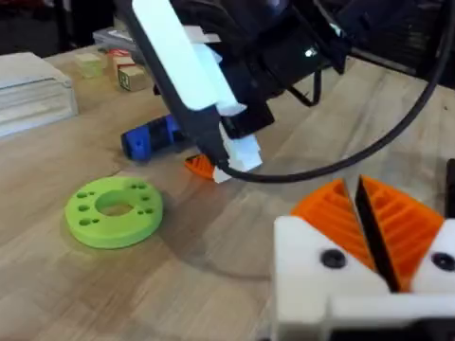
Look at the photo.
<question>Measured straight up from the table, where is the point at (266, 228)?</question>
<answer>It's 0.0 cm up.</answer>
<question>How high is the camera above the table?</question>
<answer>The camera is at 27.7 cm.</answer>
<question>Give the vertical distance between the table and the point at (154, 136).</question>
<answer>It's 3.2 cm up.</answer>
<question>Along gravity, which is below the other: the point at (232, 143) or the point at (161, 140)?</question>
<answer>The point at (161, 140) is lower.</answer>
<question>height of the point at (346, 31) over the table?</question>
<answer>Its height is 20.5 cm.</answer>
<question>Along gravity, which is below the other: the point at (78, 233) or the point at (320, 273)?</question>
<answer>The point at (78, 233) is lower.</answer>
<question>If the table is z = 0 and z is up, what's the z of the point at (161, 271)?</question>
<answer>It's 0.0 cm up.</answer>
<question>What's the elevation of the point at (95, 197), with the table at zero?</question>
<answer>It's 1.9 cm up.</answer>
